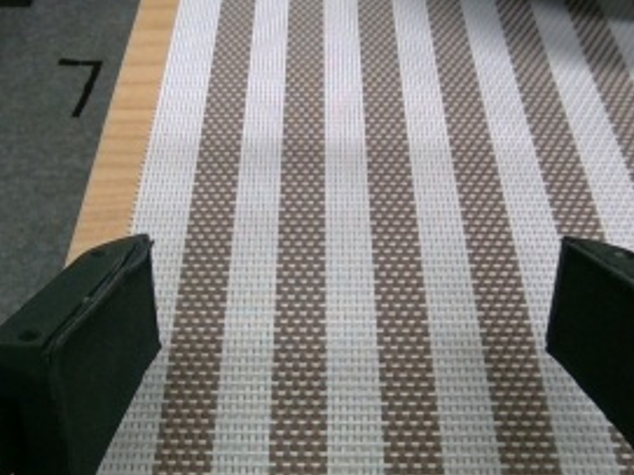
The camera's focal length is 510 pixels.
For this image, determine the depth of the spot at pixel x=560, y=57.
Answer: About 154 millimetres.
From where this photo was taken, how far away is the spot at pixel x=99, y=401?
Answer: About 72 millimetres.
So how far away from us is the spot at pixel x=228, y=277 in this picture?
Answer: About 119 millimetres.
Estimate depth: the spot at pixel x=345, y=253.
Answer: About 122 millimetres.
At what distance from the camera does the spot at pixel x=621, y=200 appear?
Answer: About 129 millimetres.
